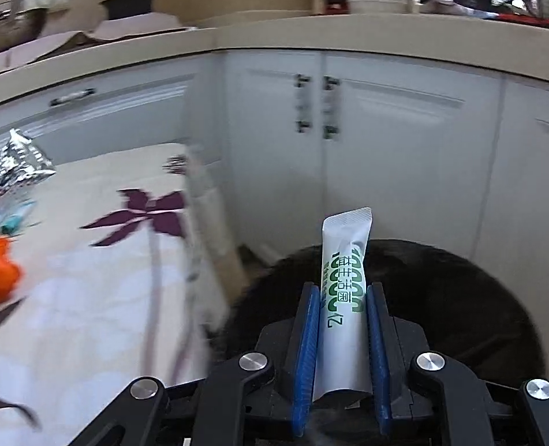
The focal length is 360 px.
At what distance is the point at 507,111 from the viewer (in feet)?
1.186

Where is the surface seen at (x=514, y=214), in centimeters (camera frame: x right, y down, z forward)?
(32.3, -0.8, 40.5)

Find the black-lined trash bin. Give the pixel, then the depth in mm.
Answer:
[458, 296], 329 mm

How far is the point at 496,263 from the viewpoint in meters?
0.453

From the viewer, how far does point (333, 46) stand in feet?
1.784

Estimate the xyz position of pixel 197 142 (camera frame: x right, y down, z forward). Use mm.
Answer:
(-219, -218, 963)

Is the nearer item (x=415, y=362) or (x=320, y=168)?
(x=415, y=362)

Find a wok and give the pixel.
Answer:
[2, 33]

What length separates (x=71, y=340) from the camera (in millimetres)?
192

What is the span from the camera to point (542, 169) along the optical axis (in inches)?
13.69

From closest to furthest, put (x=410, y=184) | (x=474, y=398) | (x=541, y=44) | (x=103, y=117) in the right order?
(x=474, y=398) < (x=541, y=44) < (x=410, y=184) < (x=103, y=117)

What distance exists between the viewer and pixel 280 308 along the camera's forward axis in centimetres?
34.8

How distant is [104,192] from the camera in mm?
383

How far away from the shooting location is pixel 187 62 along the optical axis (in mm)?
842

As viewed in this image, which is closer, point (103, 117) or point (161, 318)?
point (161, 318)

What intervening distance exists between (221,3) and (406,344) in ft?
3.947

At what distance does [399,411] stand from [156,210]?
0.306m

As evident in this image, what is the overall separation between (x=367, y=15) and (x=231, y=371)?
1.743 feet

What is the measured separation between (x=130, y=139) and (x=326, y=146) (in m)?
0.503
